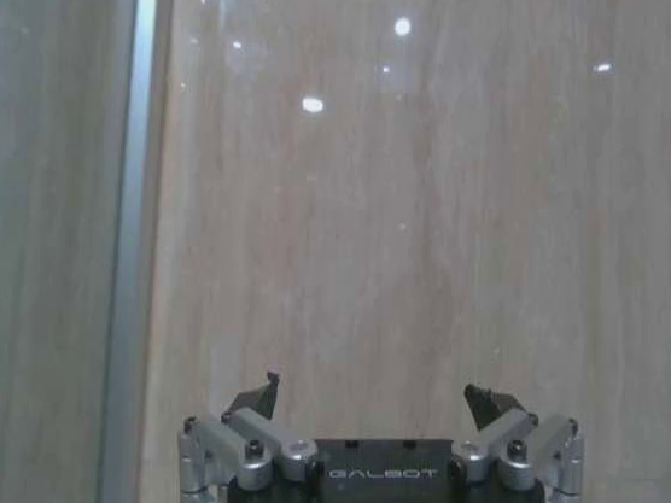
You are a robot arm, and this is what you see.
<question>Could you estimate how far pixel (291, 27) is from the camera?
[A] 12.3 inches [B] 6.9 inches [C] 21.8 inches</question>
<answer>C</answer>
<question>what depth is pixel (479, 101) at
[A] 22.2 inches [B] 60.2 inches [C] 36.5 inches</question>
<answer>A</answer>
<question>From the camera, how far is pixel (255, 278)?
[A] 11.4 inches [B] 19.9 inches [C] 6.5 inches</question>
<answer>B</answer>
